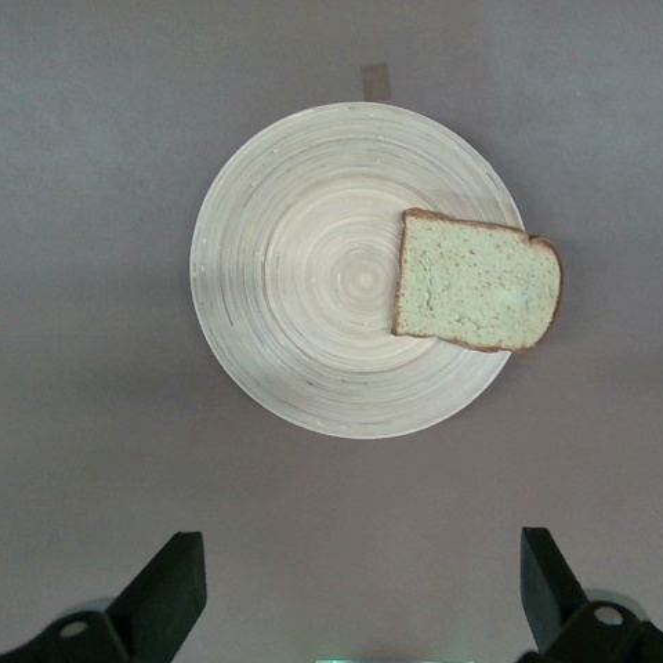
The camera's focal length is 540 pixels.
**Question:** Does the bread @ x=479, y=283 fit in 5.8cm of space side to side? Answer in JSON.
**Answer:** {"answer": false}

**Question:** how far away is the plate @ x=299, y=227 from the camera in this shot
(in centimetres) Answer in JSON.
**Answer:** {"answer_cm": 49.0}

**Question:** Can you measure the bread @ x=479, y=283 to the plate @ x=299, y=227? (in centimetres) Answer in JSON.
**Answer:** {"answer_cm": 17.3}

